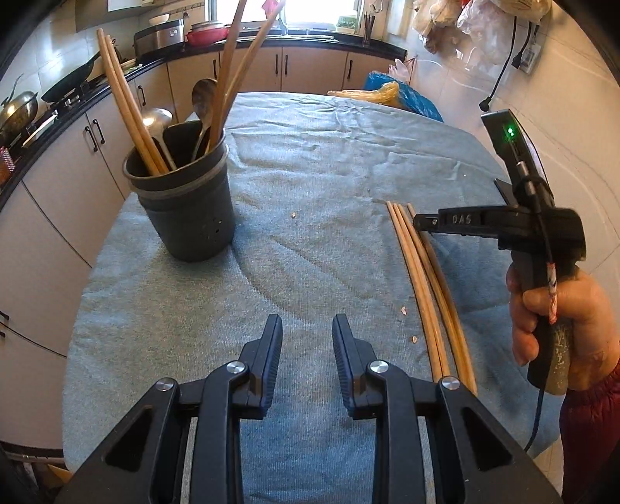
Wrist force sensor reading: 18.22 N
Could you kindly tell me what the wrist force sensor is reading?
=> The wrist force sensor is reading 18.22 N.
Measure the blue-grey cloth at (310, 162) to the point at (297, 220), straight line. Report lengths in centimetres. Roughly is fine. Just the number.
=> 11
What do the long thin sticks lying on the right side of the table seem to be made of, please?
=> Wood or bamboo
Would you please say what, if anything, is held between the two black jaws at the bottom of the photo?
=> The two black jaws at the bottom are open and aren't holding anything.
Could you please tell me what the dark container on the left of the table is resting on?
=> On the blue-grey cloth
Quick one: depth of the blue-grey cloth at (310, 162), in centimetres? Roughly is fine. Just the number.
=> 30
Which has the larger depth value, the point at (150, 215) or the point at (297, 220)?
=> point at (297, 220)
